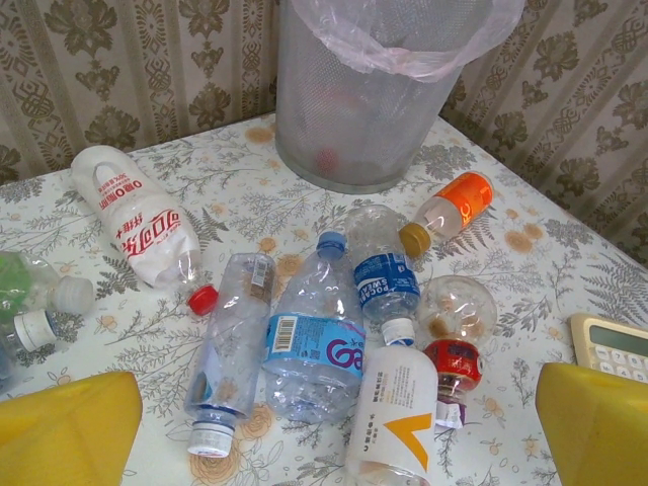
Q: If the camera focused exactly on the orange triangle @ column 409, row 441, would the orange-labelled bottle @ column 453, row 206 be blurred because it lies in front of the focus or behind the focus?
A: behind the focus
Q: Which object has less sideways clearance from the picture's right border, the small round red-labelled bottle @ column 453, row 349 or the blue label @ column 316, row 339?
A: the small round red-labelled bottle
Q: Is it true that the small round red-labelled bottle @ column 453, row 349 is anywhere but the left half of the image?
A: yes
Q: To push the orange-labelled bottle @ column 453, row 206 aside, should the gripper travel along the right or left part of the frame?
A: right
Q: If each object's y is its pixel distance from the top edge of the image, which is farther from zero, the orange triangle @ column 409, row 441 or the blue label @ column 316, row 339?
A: the orange triangle
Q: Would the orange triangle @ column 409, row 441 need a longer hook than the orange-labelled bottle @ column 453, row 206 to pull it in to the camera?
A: no
